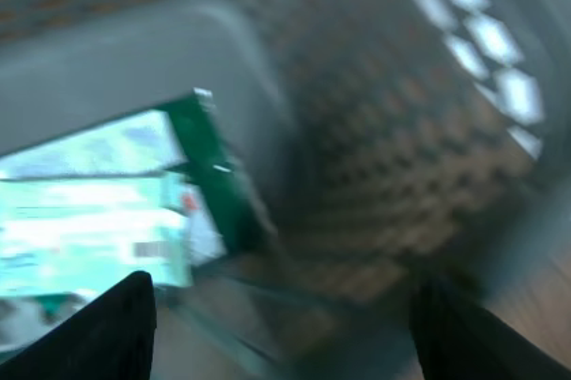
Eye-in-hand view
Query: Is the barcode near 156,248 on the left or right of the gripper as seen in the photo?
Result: Left, as far as I can tell.
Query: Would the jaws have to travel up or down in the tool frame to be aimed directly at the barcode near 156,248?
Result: It's down in the gripper's frame.
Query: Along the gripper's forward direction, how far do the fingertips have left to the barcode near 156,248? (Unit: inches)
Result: 7.1 in along the approach axis.
